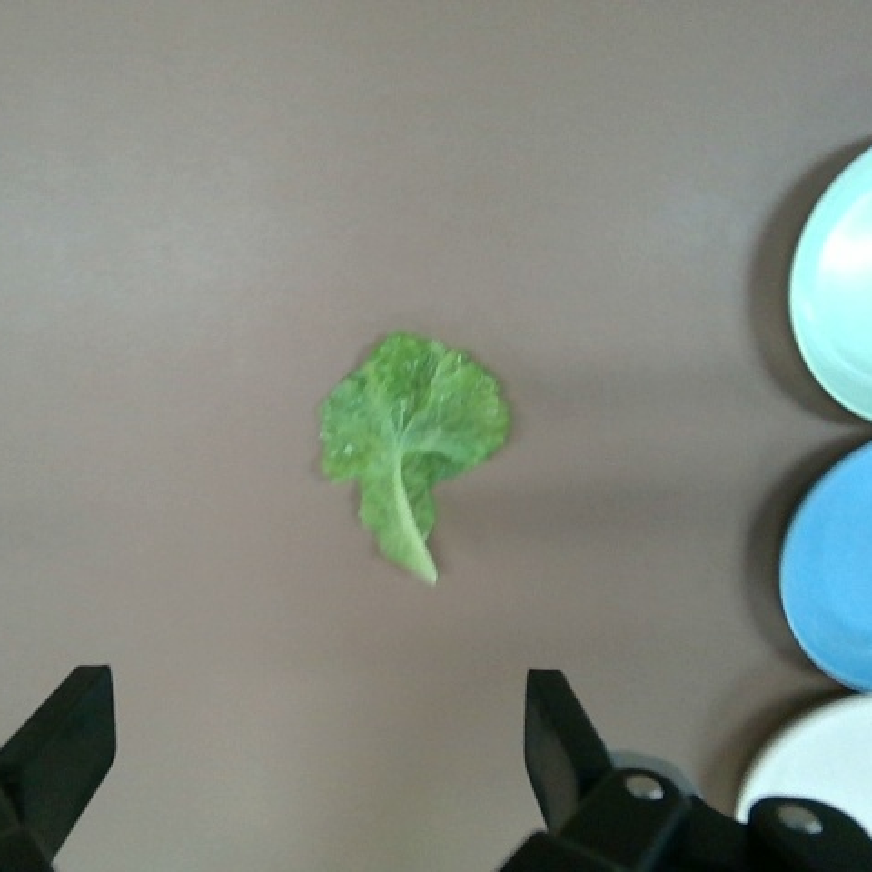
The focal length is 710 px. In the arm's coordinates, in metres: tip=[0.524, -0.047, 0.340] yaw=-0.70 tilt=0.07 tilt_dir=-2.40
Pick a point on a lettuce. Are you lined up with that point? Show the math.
Lettuce: pixel (420, 413)
Going straight down, the gripper lands at: (353, 457)
Offset right in the image ≈ 0.047 m
Offset up in the image ≈ 0.032 m
Image right, in the arm's axes = (cos(yaw), sin(yaw)) = (cos(-0.70), sin(-0.70)) = (0.765, -0.644)
Image up, in the arm's axes = (-sin(yaw), cos(yaw)) = (0.644, 0.765)
Move = offset right * image right + offset up * image up = 0.047 * (0.765, -0.644) + 0.032 * (0.644, 0.765) = (0.057, -0.006) m
Target = tip + move = (0.524, -0.047) + (0.057, -0.006) = (0.581, -0.053) m
Length of the move = sqrt(0.057^2 + (-0.006)^2) = 0.057 m
Lined up (within 0.02 m)? 0.057 >= 0.02, so no
